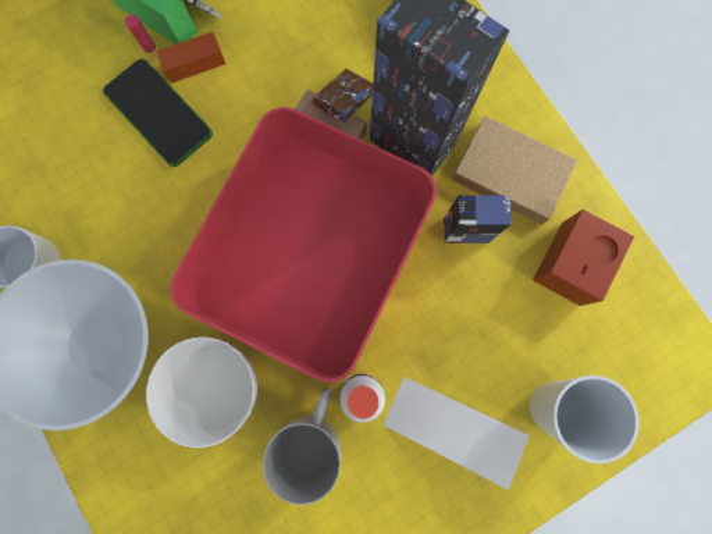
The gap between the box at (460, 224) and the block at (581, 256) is 7 centimeters.
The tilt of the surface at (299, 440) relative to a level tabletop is 0 degrees.
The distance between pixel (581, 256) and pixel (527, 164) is 13 centimeters.
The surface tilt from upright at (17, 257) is 90 degrees.
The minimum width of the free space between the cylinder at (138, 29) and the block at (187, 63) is 2 centimeters.
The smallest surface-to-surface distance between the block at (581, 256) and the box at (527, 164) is 2 centimeters.
